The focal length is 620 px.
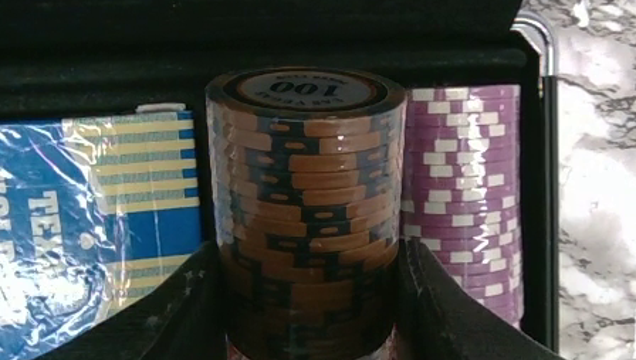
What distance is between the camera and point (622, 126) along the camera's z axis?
219mm

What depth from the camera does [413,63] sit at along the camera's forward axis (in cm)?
15.9

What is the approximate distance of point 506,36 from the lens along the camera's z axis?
0.17 metres

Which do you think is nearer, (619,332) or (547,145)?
(547,145)

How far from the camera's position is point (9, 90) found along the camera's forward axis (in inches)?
5.84

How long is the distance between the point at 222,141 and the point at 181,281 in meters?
0.03

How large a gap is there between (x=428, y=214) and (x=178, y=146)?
0.226ft

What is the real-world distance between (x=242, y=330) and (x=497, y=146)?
0.08 m

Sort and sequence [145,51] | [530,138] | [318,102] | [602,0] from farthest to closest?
[602,0]
[530,138]
[145,51]
[318,102]

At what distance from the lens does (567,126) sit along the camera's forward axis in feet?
0.71

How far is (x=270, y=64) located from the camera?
0.16m

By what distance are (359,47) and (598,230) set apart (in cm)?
12.6

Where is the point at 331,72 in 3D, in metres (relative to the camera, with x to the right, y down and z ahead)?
(0.003, -0.023, 0.129)

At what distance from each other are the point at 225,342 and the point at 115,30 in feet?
0.26

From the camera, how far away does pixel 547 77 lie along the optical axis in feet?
0.57

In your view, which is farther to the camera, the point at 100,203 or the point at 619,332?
the point at 619,332

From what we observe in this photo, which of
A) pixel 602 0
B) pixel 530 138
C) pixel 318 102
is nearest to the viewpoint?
pixel 318 102

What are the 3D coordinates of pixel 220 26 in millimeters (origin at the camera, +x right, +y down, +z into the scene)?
(-24, -38, 151)

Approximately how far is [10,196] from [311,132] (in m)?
0.09

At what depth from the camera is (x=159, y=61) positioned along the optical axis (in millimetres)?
149

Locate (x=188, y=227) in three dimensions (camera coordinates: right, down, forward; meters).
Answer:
(-0.035, 0.013, 0.167)

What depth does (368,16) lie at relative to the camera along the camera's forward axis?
156mm
